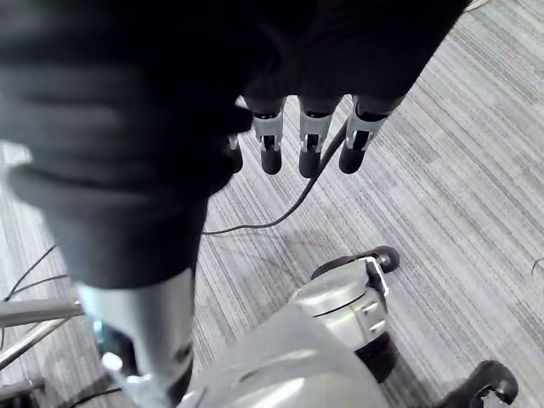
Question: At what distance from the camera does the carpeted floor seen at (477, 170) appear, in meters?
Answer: 0.519

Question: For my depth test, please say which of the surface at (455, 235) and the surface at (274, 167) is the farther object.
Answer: surface at (455, 235)

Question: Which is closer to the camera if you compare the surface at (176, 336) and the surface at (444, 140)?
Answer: surface at (176, 336)

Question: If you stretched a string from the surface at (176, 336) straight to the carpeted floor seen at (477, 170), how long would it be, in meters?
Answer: 0.645

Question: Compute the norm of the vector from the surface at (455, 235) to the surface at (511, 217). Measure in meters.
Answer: 0.107

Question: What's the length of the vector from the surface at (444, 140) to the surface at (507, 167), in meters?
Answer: 0.128

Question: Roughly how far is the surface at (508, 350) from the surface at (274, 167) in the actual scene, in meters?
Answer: 0.566

